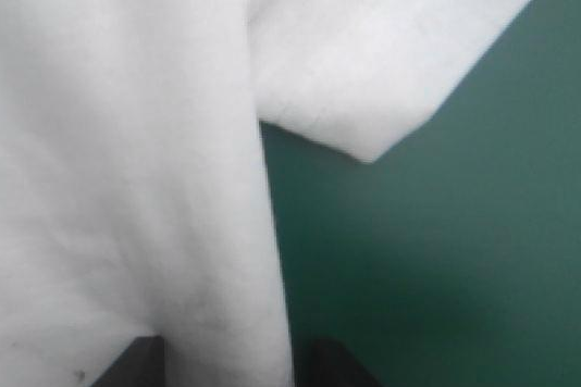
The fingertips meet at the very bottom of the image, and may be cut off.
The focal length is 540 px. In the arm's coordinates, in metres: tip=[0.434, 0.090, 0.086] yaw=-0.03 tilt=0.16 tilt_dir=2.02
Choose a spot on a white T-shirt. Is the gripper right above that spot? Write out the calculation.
White T-shirt: at (76, 196)
Spot straight below the gripper: (237, 376)
Error right in the picture ≈ -0.036 m
Error up in the picture ≈ 0.040 m
Picture right, in the arm's axes = (cos(yaw), sin(yaw)) = (cos(-0.03), sin(-0.03)) = (1.000, -0.030)
Picture up, in the arm's axes = (-sin(yaw), cos(yaw)) = (0.030, 1.000)
Move = error right × picture right + error up × picture up = -0.036 × (1.000, -0.030) + 0.040 × (0.030, 1.000) = (-0.035, 0.041) m
Goal = tip + move = (0.434, 0.090) + (-0.035, 0.041) = (0.399, 0.131) m
Distance to move = √((-0.035)² + 0.041²) = 0.054 m
Lined up (within 0.02 m)? 0.054 ≥ 0.02, so no
